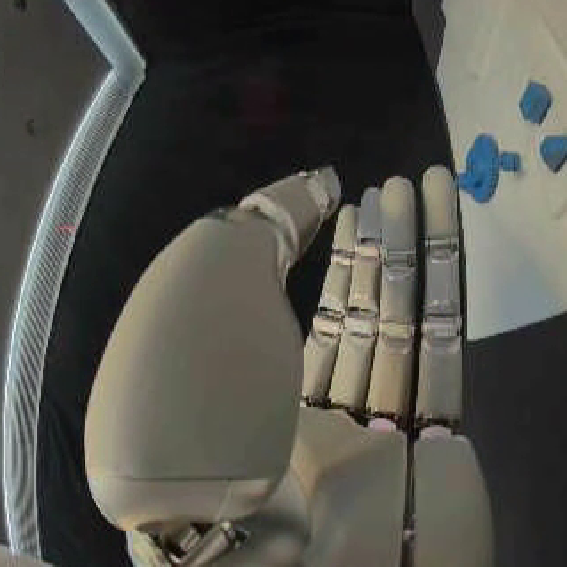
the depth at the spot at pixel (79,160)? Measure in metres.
1.280 m
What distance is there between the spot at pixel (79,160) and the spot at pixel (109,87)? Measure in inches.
21.2 in
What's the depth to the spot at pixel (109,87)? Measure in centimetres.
135.2 cm
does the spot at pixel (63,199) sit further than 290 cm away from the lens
No
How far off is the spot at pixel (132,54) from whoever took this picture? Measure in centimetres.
142.7 cm
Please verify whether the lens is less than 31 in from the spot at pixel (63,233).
No
